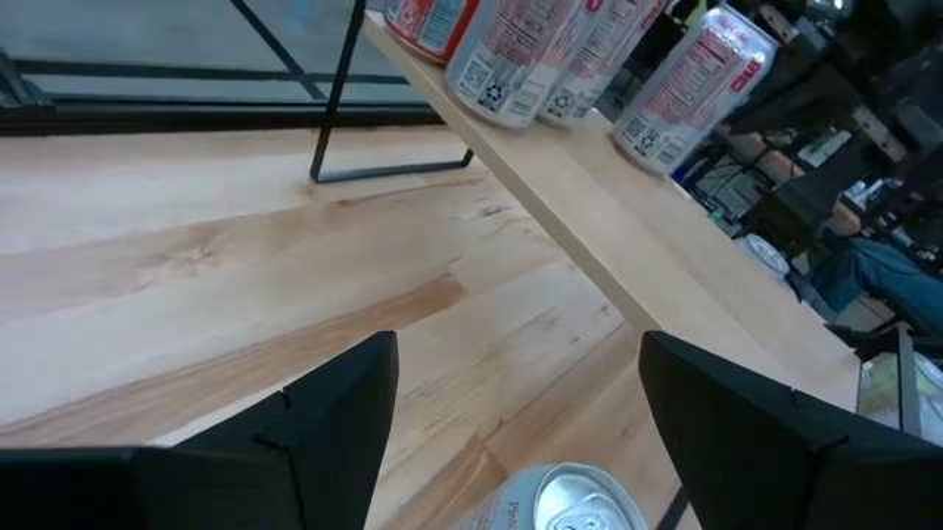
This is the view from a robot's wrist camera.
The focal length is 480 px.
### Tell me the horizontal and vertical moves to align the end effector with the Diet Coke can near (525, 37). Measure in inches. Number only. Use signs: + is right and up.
(0.6, 3.3)

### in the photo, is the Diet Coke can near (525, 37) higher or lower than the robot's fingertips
higher

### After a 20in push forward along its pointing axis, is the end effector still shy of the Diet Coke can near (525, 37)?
no

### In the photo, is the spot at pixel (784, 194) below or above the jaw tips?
above

